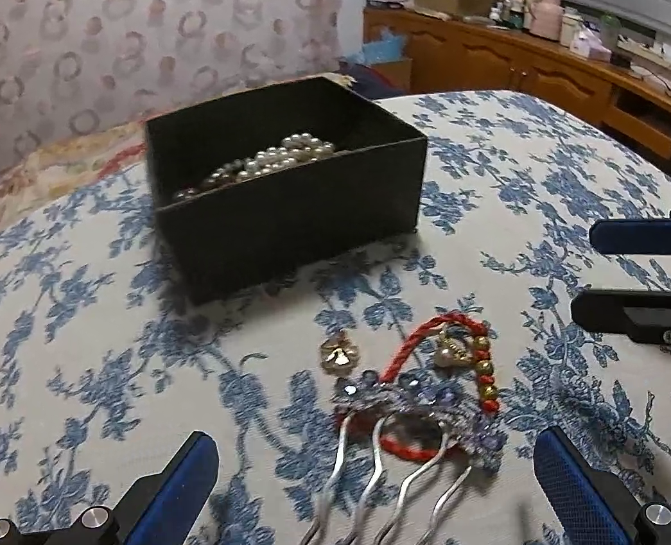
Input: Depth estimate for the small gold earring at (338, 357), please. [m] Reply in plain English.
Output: The camera sees the small gold earring at (338, 357) at a depth of 0.156 metres.
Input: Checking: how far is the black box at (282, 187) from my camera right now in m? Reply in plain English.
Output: The black box at (282, 187) sits 0.163 metres from the camera.
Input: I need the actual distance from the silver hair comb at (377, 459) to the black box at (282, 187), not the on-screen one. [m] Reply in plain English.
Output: distance from the silver hair comb at (377, 459) to the black box at (282, 187) is roughly 0.113 metres
